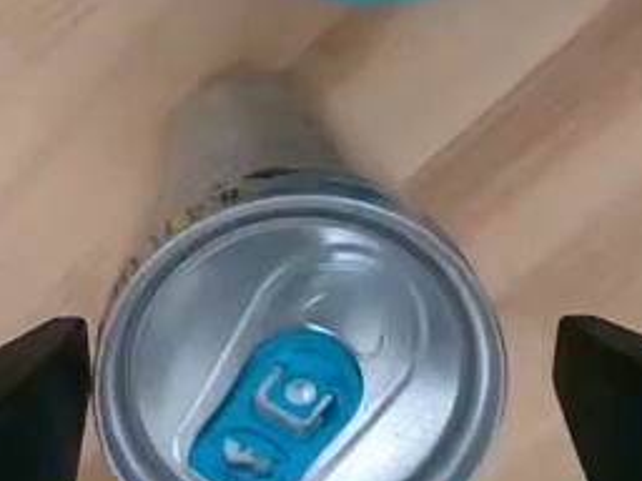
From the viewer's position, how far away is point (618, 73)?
233 millimetres

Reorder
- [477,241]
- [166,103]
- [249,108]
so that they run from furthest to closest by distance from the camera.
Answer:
[477,241], [166,103], [249,108]

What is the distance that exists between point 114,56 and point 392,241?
0.140 metres

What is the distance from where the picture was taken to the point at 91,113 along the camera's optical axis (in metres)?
0.217

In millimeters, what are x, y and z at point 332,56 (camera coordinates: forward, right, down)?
(221, 3, -50)

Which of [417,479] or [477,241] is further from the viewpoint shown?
[477,241]

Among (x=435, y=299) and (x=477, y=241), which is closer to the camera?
(x=435, y=299)

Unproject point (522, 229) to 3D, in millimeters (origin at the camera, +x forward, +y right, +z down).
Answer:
(243, 58, -4)

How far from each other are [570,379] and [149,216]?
0.147 m

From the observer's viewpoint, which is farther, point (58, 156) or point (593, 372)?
point (58, 156)

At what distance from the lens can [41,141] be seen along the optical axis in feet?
0.714

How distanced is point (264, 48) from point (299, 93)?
0.016 m

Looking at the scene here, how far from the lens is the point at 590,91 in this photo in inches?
9.18

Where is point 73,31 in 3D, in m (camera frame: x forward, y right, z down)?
(0.210, -0.066, -0.056)

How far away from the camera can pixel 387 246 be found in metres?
0.100

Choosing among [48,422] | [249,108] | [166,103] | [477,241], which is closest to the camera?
[48,422]

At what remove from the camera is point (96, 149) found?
0.723 feet

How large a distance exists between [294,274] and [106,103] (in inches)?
5.39

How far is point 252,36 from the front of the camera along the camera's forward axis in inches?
8.52

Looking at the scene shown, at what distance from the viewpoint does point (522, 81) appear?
230mm

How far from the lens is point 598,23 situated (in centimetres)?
22.8

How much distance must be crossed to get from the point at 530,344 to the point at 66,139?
15.1 centimetres

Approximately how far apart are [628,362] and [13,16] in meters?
0.177
